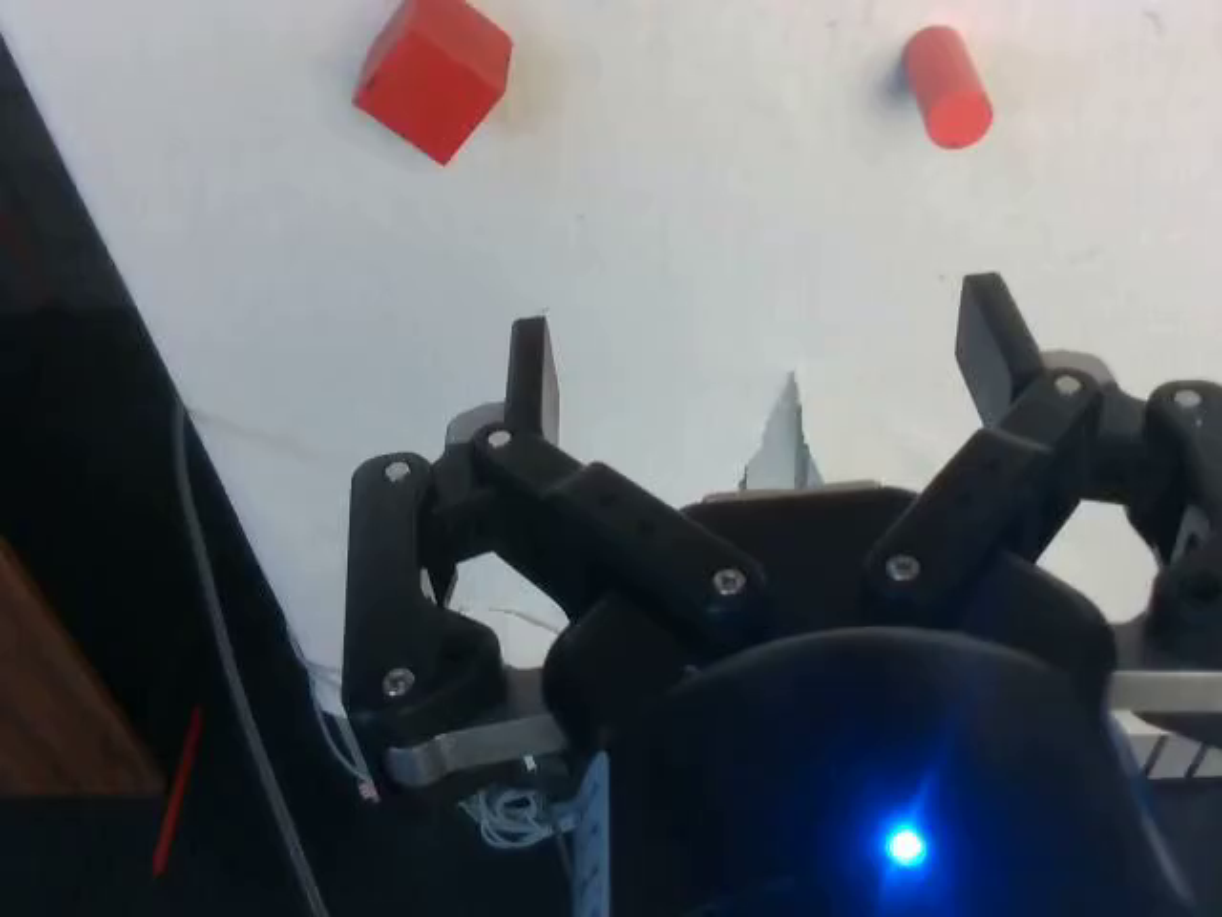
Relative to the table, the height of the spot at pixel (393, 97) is 50 millimeters.
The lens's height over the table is 525 millimeters.
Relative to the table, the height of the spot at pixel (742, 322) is 0 millimeters.
